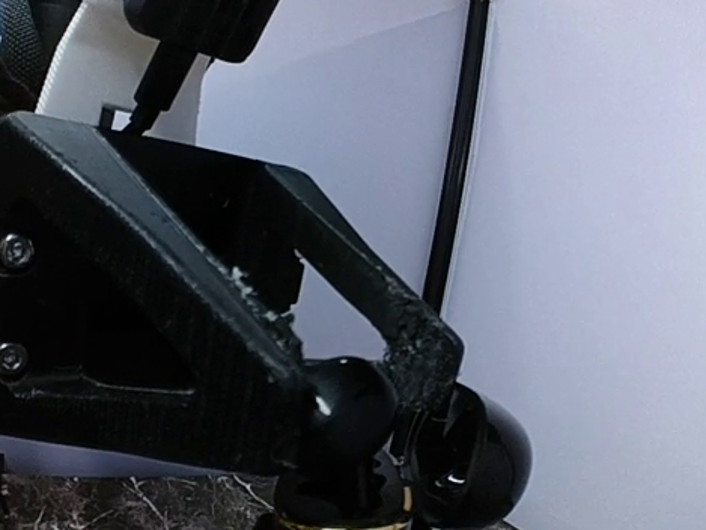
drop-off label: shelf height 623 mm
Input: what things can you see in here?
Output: there's a black gripper with worn tips, a shiny black rounded object, a thin black pole or strip, a pale wall-like surface and a dark marbled surface.
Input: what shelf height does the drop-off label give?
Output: the label gives a shelf height of 623 mm.
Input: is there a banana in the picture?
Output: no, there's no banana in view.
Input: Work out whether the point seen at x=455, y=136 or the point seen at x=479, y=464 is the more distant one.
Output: point seen at x=455, y=136
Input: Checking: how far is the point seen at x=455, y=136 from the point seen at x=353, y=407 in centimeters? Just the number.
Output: 95.9
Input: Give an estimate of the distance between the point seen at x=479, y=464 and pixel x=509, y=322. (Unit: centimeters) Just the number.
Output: 80.5
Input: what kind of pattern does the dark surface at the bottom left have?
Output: marble-like with pale veins
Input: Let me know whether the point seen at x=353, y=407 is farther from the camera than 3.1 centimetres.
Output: yes
